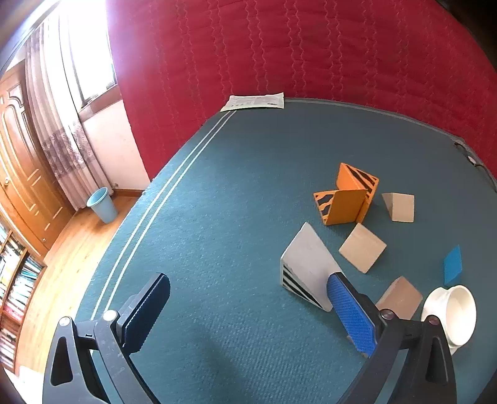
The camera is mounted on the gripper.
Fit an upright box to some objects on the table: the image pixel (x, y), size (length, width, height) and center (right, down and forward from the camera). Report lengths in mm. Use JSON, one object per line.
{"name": "wooden block", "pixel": [362, 248], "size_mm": [29, 24, 18], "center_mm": [86, 34, 124]}
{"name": "wooden block", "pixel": [334, 207], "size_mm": [35, 32, 36], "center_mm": [76, -4, 152]}

